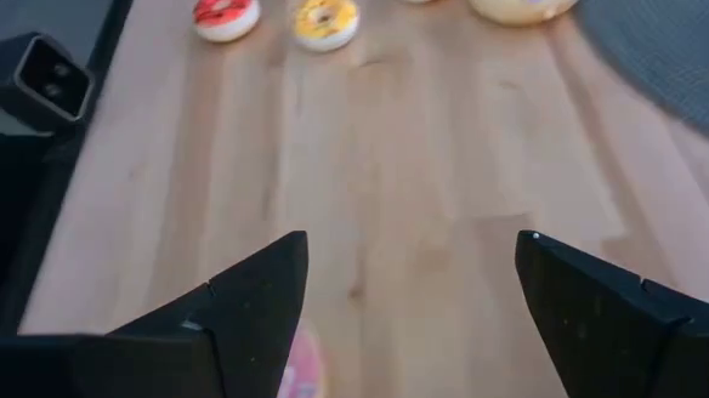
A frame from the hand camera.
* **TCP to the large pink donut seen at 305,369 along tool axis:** 4 centimetres
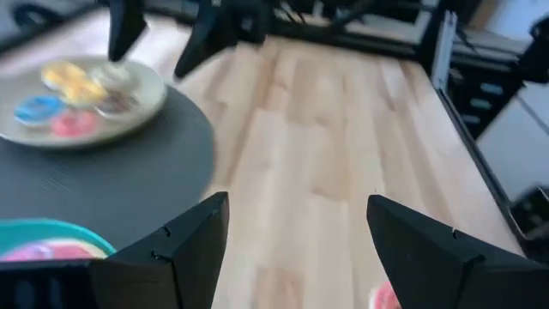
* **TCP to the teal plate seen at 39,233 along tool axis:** 9 centimetres
